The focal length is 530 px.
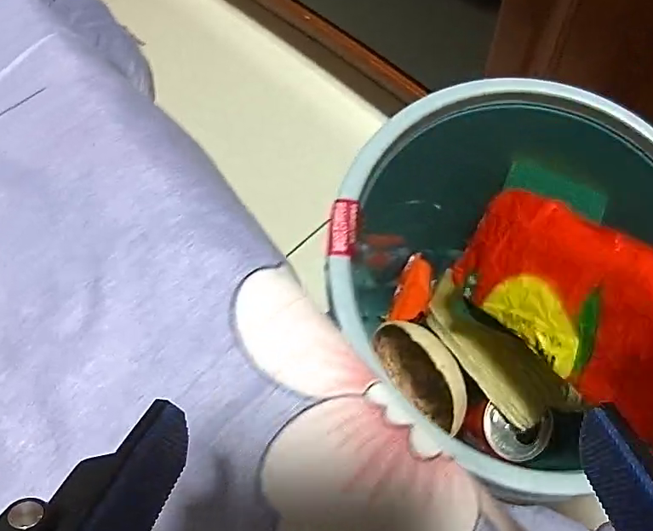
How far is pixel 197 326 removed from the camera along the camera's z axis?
18.1 centimetres

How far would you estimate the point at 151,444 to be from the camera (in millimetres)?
97

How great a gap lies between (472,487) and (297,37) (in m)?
0.92

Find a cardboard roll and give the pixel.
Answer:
[421,372]

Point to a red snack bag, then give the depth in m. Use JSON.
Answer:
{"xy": [609, 329], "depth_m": 0.228}

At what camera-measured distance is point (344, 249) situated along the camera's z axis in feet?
0.81

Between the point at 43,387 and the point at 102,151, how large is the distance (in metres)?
0.11

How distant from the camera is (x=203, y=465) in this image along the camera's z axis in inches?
6.35

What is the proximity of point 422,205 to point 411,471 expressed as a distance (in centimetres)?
23.2

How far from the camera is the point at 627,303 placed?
0.22 metres

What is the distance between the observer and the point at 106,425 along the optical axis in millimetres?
169

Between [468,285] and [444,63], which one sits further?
[444,63]

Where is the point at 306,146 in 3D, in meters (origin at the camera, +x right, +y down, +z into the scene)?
(-0.033, -0.188, 0.817)

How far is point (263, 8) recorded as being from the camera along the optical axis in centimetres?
96.2

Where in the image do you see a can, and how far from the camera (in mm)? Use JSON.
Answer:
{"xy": [515, 440], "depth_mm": 323}

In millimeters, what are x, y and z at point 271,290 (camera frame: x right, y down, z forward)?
(-20, 9, 186)

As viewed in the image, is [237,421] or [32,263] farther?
[32,263]

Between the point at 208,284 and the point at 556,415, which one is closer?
the point at 208,284

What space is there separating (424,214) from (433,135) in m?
0.09

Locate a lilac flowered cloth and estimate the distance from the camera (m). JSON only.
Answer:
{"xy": [55, 227], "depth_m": 0.204}

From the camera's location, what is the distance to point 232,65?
0.91 m
